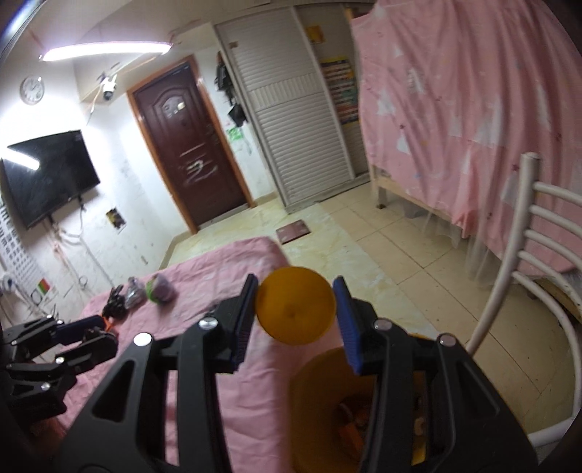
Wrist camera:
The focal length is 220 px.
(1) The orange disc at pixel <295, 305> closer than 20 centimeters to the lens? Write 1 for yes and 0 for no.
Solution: 1
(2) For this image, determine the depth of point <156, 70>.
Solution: 170 centimeters, roughly.
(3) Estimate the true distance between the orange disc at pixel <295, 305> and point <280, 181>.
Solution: It's about 202 centimeters.
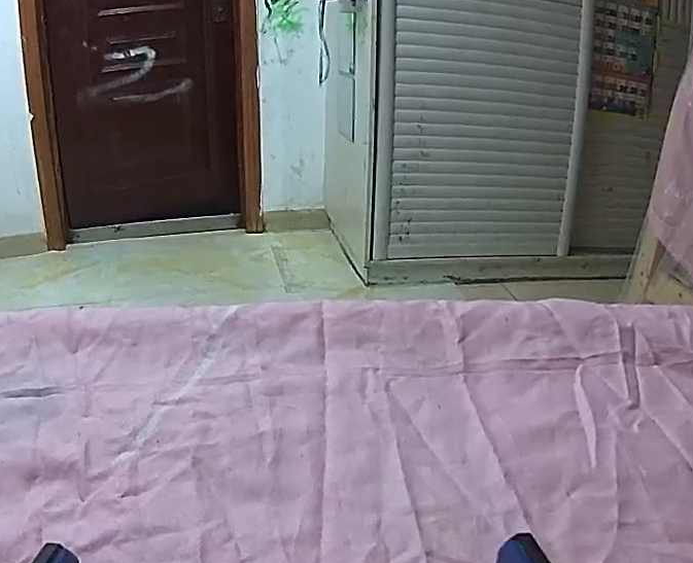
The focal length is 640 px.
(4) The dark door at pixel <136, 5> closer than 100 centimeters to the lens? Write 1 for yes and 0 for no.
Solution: 0
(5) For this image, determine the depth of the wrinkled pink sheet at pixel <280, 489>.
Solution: 21 centimeters, roughly.
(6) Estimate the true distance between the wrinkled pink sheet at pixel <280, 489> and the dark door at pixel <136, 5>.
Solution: It's about 251 centimeters.
